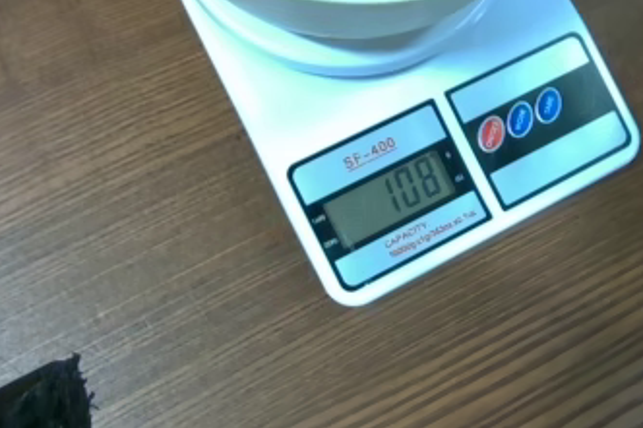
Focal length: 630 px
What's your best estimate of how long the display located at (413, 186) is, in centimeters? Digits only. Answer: 5.1
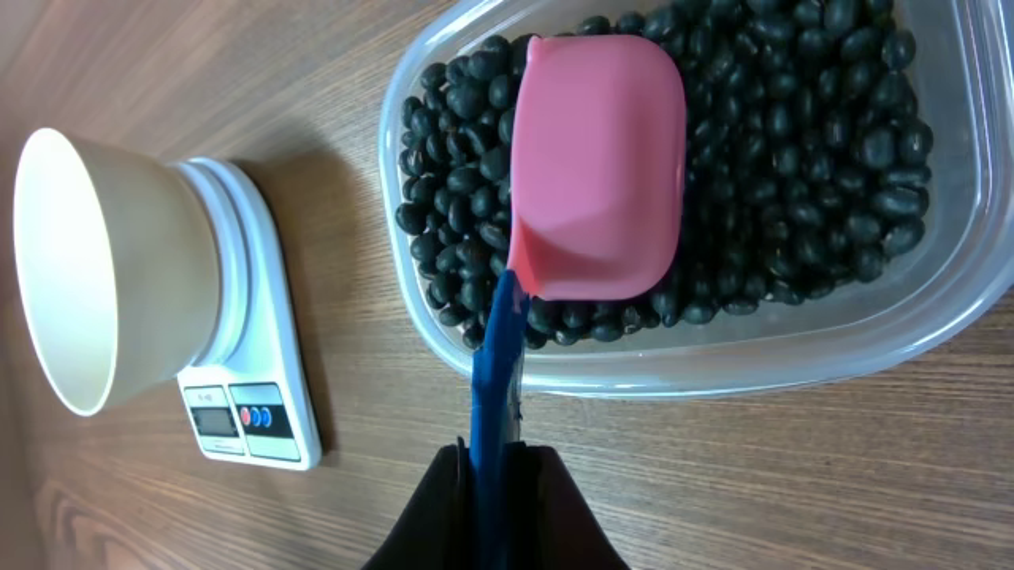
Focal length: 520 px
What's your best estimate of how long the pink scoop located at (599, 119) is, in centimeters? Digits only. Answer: 6.4
